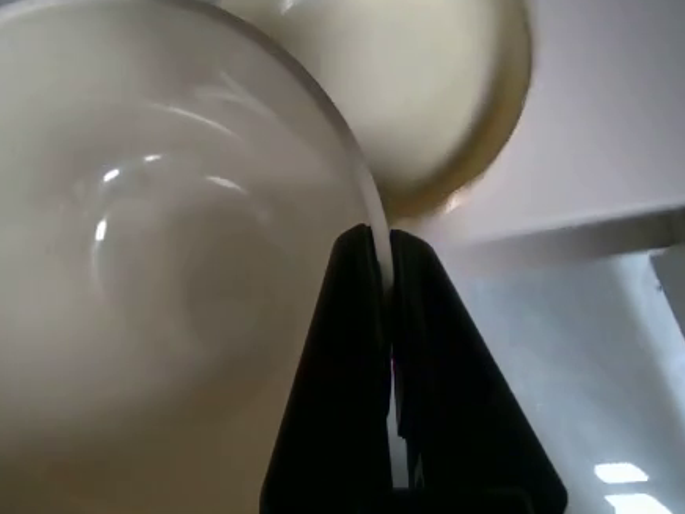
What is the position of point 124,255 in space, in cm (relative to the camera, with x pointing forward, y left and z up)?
(18.3, 7.7, 0.1)

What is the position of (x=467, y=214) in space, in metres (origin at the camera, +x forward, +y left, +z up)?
(0.229, -0.055, 0.019)

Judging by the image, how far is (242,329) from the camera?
17.8 cm

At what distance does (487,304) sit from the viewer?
60.7 centimetres

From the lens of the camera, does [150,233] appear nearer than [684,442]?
Yes

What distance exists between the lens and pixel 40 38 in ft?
0.47

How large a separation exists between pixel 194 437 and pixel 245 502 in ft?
0.10

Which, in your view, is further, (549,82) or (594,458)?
(594,458)

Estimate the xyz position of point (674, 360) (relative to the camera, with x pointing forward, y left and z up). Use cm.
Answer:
(55.7, -36.1, -11.3)

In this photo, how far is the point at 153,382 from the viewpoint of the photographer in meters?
0.18

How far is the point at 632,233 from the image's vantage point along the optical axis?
0.48 metres

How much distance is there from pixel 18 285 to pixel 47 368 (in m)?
0.03

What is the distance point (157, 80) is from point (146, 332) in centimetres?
8.5

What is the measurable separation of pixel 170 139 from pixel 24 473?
0.12 metres

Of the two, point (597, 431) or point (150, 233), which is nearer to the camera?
point (150, 233)

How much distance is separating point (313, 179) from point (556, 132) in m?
0.12

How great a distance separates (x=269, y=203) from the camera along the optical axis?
17.1 cm

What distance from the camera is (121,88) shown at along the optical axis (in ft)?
0.52

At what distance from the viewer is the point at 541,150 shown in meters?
0.23

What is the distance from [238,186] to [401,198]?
9.4 cm

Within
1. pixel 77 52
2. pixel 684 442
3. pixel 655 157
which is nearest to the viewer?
pixel 77 52

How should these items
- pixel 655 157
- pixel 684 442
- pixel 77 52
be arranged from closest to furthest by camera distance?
pixel 77 52, pixel 655 157, pixel 684 442

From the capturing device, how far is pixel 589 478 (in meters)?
0.57
